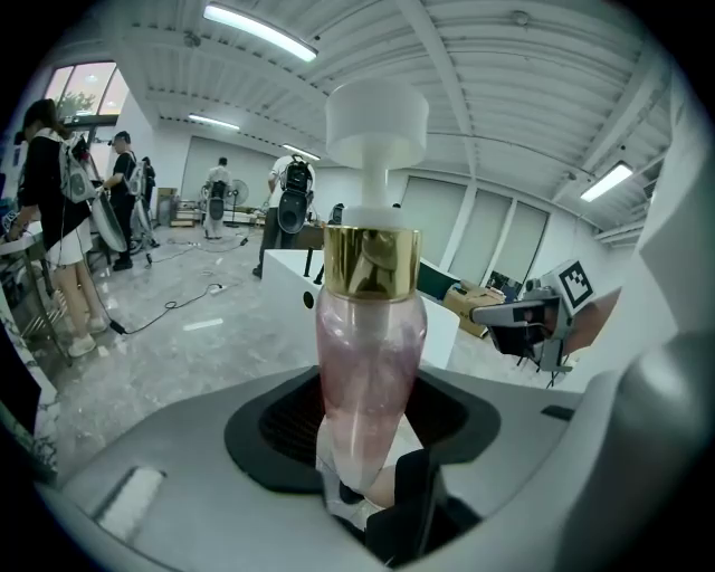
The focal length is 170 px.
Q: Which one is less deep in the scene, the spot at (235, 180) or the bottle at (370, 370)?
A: bottle at (370, 370)
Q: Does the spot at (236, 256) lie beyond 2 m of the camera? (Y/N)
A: Y
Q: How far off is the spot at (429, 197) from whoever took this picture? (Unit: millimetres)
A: 3726
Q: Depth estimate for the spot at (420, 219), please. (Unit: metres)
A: 3.935
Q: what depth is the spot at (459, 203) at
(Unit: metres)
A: 3.319
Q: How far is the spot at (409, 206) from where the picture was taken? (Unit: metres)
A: 4.064
